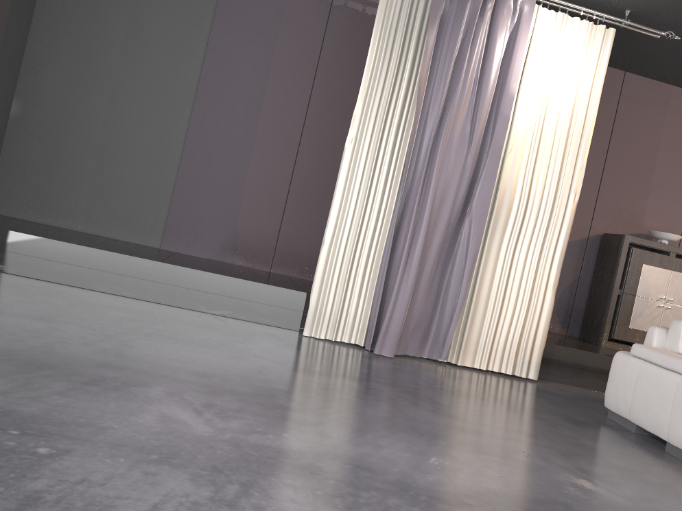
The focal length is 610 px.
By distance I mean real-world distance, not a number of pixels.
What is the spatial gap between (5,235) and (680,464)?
14.7 ft

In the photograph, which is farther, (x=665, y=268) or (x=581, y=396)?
(x=665, y=268)

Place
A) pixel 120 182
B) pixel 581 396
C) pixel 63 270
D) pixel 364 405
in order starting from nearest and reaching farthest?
pixel 364 405 < pixel 63 270 < pixel 581 396 < pixel 120 182

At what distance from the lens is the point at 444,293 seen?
15.1ft

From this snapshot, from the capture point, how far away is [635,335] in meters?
5.73

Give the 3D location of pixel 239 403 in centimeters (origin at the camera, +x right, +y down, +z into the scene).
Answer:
(-43, 63, 263)

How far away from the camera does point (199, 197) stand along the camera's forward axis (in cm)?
545

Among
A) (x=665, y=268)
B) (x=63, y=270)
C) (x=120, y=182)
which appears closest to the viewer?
(x=63, y=270)

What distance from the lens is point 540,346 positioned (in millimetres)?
4792

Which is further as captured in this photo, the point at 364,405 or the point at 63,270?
the point at 63,270

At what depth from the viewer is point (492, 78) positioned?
14.5 ft

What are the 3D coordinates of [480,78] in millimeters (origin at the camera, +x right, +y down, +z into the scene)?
(1035, -1312, 4438)

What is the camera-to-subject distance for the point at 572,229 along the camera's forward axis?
6.00 meters

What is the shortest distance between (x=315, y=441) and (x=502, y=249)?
2.78 m

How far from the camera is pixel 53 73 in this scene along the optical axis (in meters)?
5.21

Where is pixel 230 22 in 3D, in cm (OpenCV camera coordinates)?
(-99, -209, 537)

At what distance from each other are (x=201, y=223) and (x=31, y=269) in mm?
1518

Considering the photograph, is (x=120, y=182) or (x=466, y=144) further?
(x=120, y=182)

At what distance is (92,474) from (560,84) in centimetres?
426

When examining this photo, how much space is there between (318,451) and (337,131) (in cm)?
379

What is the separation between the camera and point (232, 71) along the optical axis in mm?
5407

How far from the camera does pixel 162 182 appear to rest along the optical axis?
5412 millimetres

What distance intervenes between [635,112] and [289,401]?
497 centimetres
